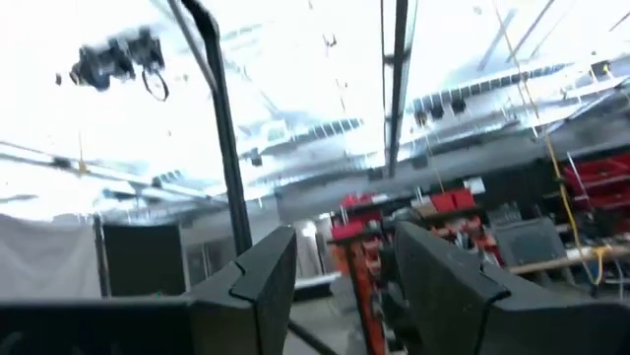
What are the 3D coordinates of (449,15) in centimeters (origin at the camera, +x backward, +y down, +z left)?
(-289.0, -149.0, -118.9)

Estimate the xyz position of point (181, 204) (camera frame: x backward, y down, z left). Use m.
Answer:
(-4.770, 0.385, 2.059)

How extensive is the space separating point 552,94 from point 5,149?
6577 millimetres

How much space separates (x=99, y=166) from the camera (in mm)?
3985

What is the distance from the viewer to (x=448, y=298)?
7.3cm

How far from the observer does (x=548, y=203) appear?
4.196m

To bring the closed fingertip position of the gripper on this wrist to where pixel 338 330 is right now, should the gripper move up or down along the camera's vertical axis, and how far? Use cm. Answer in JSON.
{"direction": "down", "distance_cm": 162.8}

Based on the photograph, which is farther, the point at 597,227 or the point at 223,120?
the point at 597,227

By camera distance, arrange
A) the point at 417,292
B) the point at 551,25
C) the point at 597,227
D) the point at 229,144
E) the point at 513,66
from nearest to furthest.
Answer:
1. the point at 417,292
2. the point at 229,144
3. the point at 597,227
4. the point at 551,25
5. the point at 513,66

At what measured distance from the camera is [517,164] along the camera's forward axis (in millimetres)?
4405

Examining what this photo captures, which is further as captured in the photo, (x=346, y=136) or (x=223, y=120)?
(x=346, y=136)

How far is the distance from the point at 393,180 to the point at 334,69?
2.074 m

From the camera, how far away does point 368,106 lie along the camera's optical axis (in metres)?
3.928

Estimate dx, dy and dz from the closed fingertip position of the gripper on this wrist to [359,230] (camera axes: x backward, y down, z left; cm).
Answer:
(-271.6, 43.5, -35.0)

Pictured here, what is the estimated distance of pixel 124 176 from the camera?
4301mm

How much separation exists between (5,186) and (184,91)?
2485 mm

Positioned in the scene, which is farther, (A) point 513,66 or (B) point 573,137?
(B) point 573,137

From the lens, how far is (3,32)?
7.416 feet

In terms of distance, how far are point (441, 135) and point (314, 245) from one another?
2.424m

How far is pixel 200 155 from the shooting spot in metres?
4.195

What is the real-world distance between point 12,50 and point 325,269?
393.4cm

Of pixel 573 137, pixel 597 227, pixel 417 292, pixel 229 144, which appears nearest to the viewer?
pixel 417 292

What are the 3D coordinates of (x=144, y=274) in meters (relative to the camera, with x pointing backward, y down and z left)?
(-3.156, 0.952, 1.742)

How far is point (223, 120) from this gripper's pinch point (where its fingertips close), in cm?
84.0

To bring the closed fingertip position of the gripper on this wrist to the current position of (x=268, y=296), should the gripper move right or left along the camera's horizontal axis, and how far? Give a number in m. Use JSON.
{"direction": "left", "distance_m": 0.021}

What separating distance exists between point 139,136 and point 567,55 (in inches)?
200.75

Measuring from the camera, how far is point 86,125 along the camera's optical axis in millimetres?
3299
